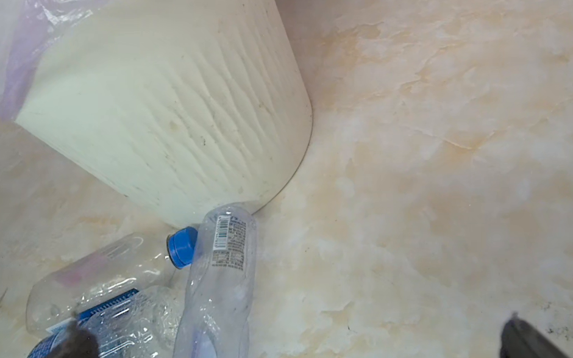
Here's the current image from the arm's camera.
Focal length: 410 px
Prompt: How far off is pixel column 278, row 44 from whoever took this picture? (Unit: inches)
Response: 14.0 inches

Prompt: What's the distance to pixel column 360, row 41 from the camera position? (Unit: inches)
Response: 19.3 inches

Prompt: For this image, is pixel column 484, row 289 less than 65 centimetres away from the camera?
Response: Yes

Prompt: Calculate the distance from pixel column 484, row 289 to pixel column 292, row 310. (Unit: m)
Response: 0.153 metres

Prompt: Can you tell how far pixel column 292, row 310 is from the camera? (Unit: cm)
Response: 36.5 centimetres

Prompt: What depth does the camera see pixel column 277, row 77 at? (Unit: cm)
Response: 35.8 centimetres

